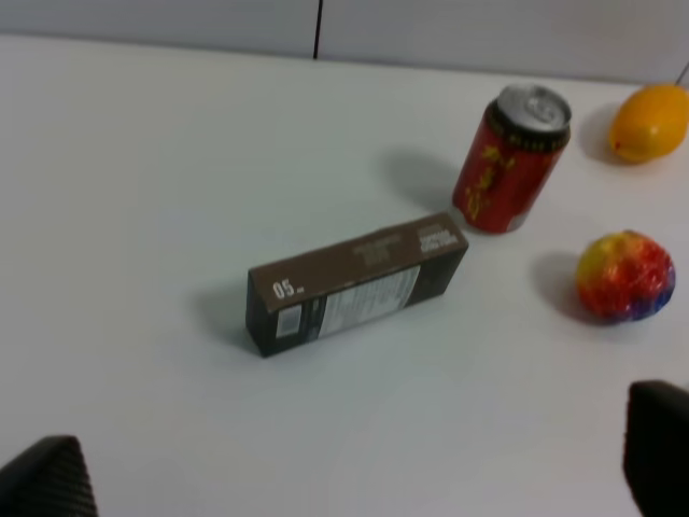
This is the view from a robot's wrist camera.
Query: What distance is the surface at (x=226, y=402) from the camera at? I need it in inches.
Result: 16.2 inches
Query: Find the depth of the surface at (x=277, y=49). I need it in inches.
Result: 25.8 inches
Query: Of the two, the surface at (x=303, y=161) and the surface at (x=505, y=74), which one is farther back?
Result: the surface at (x=505, y=74)
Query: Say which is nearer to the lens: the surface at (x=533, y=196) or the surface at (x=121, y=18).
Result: the surface at (x=533, y=196)
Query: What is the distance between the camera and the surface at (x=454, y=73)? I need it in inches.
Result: 27.1 inches
